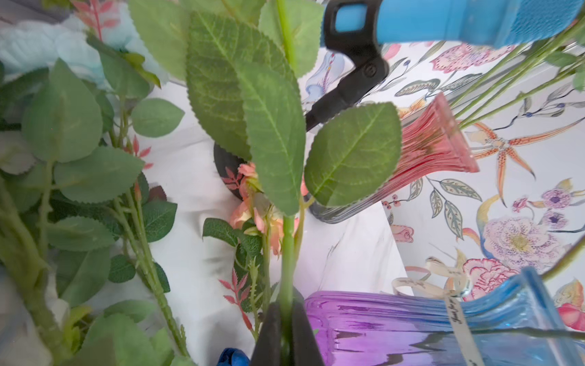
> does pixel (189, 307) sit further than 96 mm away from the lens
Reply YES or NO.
YES
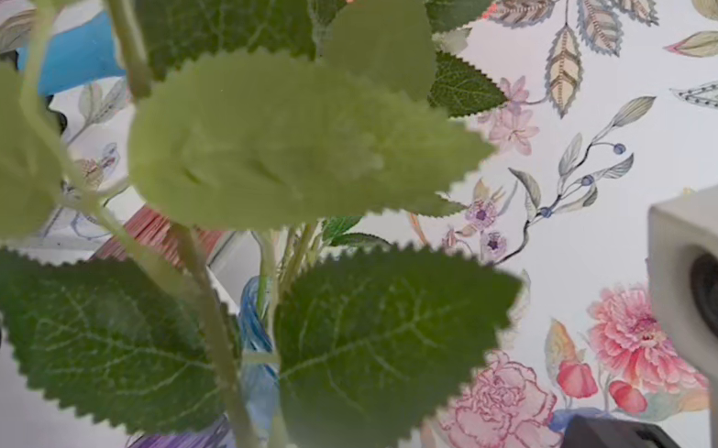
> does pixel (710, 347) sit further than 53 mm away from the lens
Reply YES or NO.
YES
